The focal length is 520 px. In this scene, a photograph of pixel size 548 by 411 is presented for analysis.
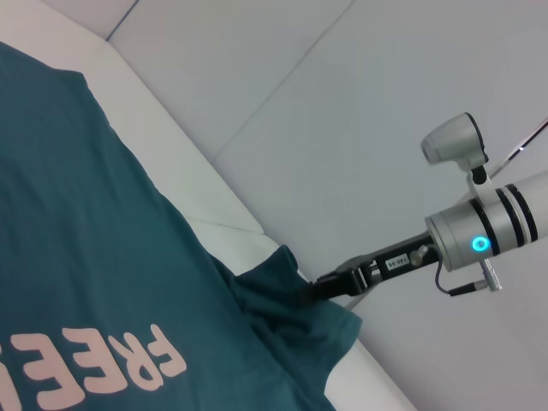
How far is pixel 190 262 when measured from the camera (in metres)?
0.574

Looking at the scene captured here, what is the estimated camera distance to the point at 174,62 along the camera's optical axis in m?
1.042

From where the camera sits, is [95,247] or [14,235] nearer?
[14,235]

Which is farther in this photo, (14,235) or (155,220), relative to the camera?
(155,220)

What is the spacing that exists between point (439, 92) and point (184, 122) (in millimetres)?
476

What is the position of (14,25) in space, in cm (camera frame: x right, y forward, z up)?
(-36.4, 75.4, 26.3)

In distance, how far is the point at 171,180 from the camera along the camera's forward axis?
0.748m

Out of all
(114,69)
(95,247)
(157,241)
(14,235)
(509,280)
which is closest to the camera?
(14,235)

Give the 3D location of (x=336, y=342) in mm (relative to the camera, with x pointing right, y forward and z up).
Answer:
(73, 564, -144)

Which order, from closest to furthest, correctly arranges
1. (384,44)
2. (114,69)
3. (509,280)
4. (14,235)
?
(14,235)
(509,280)
(384,44)
(114,69)

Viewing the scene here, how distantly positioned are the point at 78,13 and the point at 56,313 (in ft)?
2.730

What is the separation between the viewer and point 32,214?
0.427 m

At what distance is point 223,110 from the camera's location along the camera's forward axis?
988mm

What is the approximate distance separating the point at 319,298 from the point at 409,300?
0.314 meters

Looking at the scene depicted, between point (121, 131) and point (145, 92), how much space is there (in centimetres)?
30.3

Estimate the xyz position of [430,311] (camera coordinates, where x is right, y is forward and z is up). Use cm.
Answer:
(24.6, 79.8, -15.6)

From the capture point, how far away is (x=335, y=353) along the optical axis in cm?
56.6

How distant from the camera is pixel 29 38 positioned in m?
0.756

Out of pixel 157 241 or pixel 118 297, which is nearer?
pixel 118 297

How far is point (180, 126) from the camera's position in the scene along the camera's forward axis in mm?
1027

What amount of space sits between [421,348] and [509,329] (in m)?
0.128

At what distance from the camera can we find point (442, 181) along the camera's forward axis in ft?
2.659

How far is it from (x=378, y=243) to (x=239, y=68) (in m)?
0.419
